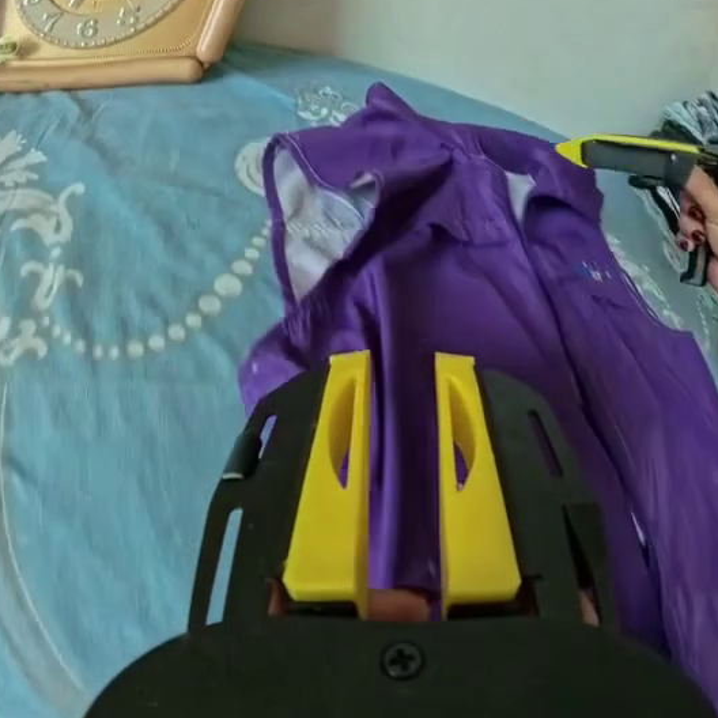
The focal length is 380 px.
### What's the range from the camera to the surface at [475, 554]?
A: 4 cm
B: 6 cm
B

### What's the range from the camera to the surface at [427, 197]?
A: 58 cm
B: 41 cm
B

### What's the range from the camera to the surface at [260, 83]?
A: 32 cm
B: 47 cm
B

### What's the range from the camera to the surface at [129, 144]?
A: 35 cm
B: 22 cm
A

